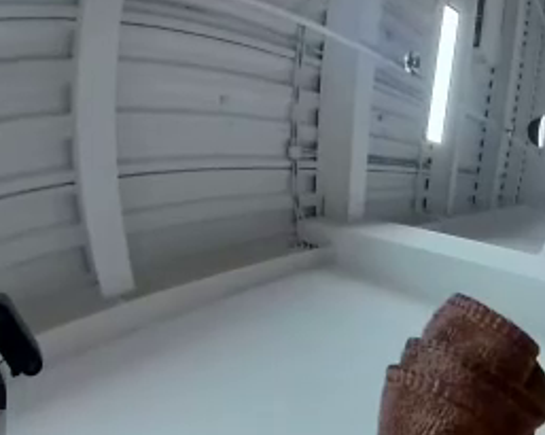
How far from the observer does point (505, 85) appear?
3692 mm

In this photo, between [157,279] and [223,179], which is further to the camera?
[223,179]

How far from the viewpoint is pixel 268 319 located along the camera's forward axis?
147.1 cm

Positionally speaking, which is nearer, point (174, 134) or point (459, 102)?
point (174, 134)

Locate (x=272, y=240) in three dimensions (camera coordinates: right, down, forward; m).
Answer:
(-0.002, 0.163, 2.390)

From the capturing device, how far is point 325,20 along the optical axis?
236.8 cm

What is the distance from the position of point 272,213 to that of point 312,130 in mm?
684

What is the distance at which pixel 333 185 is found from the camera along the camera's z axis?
2.388m

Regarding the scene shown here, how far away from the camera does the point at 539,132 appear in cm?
349.9

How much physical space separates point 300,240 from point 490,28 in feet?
12.242

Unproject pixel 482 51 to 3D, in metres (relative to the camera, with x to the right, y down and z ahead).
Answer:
(2.339, -2.255, 3.364)

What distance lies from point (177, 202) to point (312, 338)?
1133mm

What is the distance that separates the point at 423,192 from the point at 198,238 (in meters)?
2.640

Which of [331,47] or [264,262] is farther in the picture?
[331,47]

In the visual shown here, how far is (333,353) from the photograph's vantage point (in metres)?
1.132

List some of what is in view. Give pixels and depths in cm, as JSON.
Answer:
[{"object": "cloth", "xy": [461, 391], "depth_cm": 7.1}]

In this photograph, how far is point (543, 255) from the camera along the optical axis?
1558 mm

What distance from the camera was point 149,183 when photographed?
1.862 m
